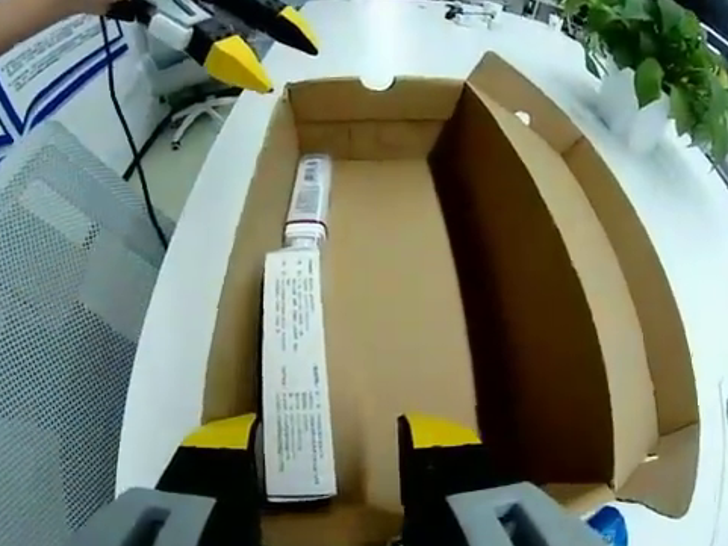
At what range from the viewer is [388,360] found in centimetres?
18.8

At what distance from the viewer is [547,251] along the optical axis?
14.5 centimetres

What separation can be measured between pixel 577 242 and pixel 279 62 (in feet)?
1.849

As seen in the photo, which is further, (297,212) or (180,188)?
(180,188)

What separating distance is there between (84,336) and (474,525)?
0.286 metres

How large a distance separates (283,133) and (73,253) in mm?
197

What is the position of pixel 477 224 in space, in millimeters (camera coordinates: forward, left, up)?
(222, -84, 35)

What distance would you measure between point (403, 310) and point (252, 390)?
11.2cm

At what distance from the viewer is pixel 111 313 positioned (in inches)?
8.30

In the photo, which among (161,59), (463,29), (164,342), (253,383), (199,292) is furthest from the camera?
(161,59)

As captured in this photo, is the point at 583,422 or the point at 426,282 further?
the point at 426,282

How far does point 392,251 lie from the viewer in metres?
0.233

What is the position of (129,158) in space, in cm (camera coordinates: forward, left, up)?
(147.6, 141.7, 72.8)

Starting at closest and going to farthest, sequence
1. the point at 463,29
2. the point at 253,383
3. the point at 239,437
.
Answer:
the point at 239,437 < the point at 253,383 < the point at 463,29

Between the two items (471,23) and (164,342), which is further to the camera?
(471,23)

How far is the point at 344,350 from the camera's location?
7.51 inches

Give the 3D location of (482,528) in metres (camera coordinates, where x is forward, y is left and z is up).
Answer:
(0.044, -0.025, -0.049)

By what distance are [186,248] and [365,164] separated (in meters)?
0.179

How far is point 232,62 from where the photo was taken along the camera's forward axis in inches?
5.89

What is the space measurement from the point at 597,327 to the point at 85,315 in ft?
1.109

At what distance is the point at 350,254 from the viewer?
230 millimetres

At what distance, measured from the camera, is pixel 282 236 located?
0.204 m

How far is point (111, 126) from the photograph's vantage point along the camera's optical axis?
1.251 meters
